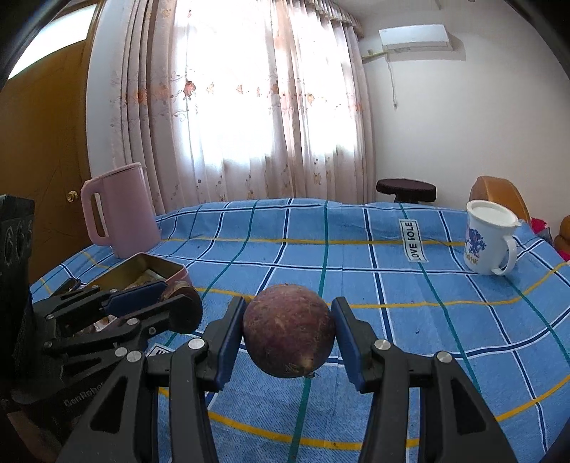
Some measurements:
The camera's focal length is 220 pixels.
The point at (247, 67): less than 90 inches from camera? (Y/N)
Y
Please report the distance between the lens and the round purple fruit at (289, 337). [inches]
3.4 inches
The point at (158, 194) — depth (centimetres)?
95.6 centimetres
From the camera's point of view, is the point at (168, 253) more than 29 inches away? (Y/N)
N
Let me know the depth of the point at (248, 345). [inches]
3.8 inches
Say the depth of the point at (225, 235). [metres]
0.453 metres
